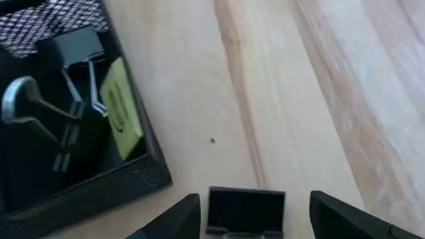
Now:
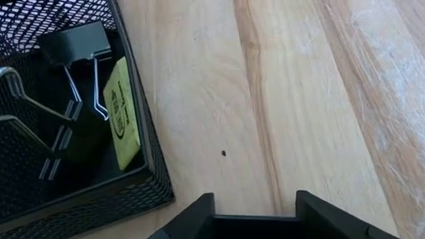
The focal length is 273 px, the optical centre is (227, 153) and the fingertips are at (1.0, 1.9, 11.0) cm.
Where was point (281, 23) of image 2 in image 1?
[258, 20]
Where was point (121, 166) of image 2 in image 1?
[123, 156]
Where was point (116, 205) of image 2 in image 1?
[123, 190]
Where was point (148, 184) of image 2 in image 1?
[150, 170]
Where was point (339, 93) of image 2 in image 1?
[311, 83]
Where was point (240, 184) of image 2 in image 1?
[228, 167]
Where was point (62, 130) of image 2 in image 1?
[69, 127]
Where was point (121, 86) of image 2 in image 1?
[118, 86]
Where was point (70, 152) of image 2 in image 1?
[77, 146]
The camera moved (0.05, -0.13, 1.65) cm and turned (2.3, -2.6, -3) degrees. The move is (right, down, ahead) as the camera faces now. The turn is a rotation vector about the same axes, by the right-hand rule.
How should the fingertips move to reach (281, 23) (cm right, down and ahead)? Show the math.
Same point in image 1: (258, 20)
Lens distortion: small, but the point shifts too little to triangulate reliably
Depth by eye ≈ 14.7 cm
Right of the camera = (x − centre x) × depth ÷ focal length = (281 − 227) × 14.7 ÷ 273 = 2.9 cm
Down from the camera = (y − centre y) × depth ÷ focal length = (23 − 153) × 14.7 ÷ 273 = -7.0 cm
From the fingertips = (right, down, depth) − fingertips = (2.9, -7.0, 14.7) − (1.0, 1.9, 11.0) = (1.9, -8.9, 3.7) cm
Between the fingers? no
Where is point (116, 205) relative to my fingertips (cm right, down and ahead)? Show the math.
Same point in image 1: (123, 190)
Lens distortion: small, but the point shifts too little to triangulate reliably
Depth by eye ≈ 9.6 cm
Right of the camera = (x − centre x) × depth ÷ focal length = (116 − 227) × 9.6 ÷ 273 = -3.9 cm
Down from the camera = (y − centre y) × depth ÷ focal length = (205 − 153) × 9.6 ÷ 273 = 1.8 cm
From the fingertips = (right, down, depth) − fingertips = (-3.9, 1.8, 9.6) − (1.0, 1.9, 11.0) = (-4.9, -0.1, -1.4) cm
Between the fingers? maybe
